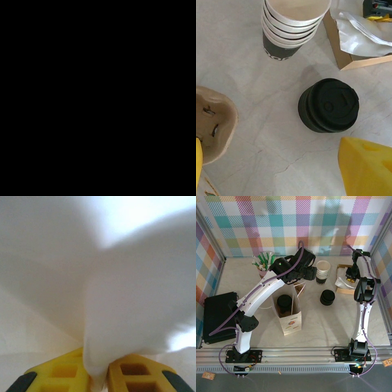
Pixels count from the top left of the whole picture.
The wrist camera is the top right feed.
> In 3D, how far are the fingertips from the cardboard tray at (333, 22)?
377 millimeters
> For the white sheet at (381, 36), what's the left/right correction for the gripper?
right: 232 millimeters
> If I'm looking through this camera, how far away is the white sheet at (381, 36)?
438 millimeters
